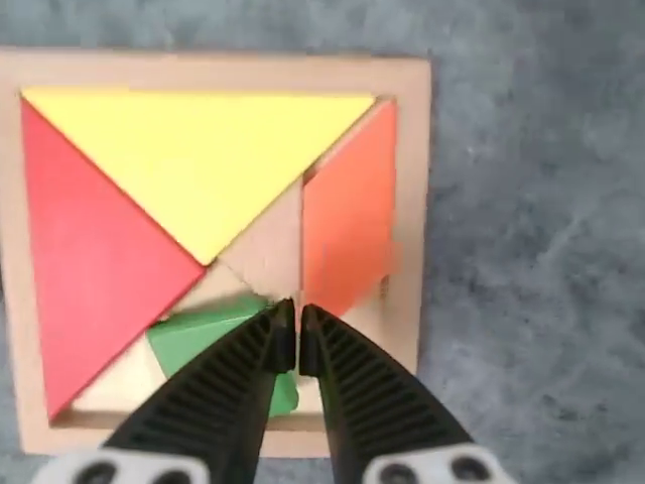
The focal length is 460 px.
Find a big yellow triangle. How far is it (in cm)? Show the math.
Pixel: (203, 160)
Edge pixels: (193, 255), (197, 92)
Apparent span = sqrt((197 - 193)**2 + (255 - 92)**2) = 163 px
Real span ~ 4.7 cm
Distance = focal length * real span / apparent span = 460 * 4.7 / 163 = 13.3 cm
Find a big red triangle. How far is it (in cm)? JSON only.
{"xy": [111, 271], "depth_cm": 13.5}
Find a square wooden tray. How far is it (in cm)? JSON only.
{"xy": [388, 317], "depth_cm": 14.0}
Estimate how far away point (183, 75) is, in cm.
12.9
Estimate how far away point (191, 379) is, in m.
0.093
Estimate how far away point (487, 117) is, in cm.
13.6
